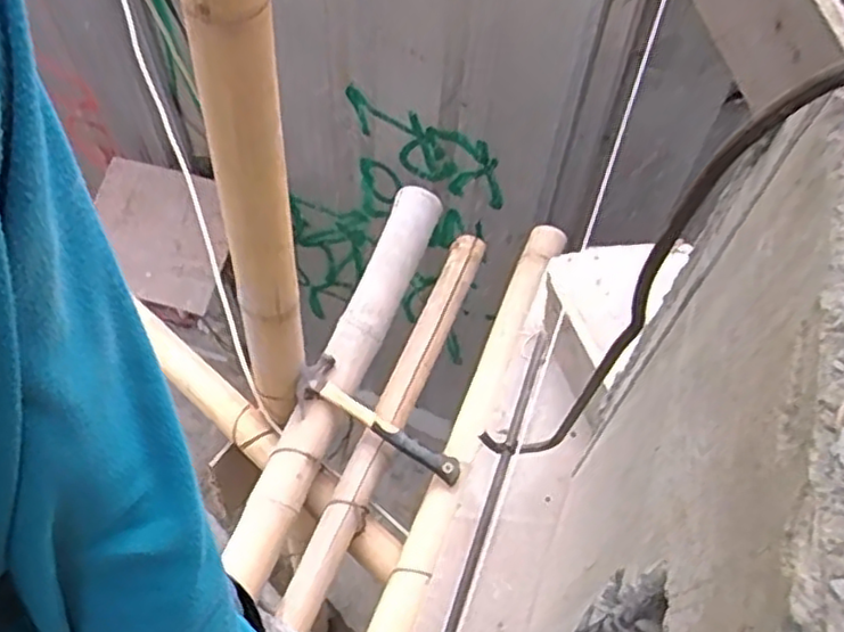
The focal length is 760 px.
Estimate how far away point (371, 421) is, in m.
1.335
